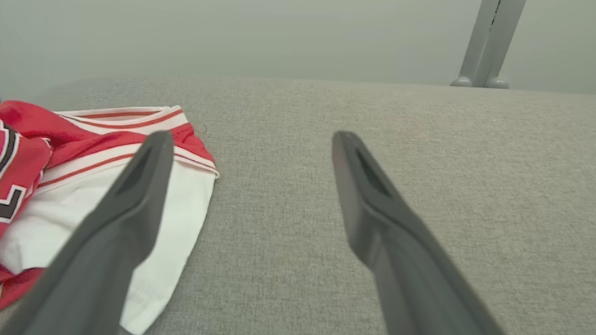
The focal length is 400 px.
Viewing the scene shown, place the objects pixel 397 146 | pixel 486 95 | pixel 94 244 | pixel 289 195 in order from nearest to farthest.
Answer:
pixel 94 244, pixel 289 195, pixel 397 146, pixel 486 95

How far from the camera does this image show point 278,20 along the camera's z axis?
0.706m

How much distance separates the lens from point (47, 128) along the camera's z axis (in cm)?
23.8

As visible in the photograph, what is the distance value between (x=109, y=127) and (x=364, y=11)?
555 millimetres

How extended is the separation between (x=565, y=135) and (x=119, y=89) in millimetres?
436

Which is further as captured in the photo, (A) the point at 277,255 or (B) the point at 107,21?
(B) the point at 107,21

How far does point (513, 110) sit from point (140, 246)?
0.431m

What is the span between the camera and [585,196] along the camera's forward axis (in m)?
0.316

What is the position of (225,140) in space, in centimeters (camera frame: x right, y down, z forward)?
(-6.2, -2.3, 33.6)

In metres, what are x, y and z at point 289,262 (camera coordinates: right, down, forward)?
(-0.006, 0.056, 0.246)

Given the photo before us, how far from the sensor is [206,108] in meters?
0.381

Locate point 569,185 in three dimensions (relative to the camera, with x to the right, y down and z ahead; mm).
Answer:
(197, 12, 323)

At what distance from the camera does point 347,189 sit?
96 mm

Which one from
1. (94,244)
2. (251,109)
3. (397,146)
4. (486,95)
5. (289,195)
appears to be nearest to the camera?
(94,244)

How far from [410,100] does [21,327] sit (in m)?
0.412

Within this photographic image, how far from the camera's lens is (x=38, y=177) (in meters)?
0.219

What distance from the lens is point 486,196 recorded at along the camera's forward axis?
306 mm

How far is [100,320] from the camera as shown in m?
0.064

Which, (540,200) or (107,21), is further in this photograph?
(107,21)

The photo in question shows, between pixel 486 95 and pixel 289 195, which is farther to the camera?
pixel 486 95

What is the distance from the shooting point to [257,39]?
72.6 cm

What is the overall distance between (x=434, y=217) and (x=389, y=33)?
21.02 inches

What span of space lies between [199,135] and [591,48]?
0.776m
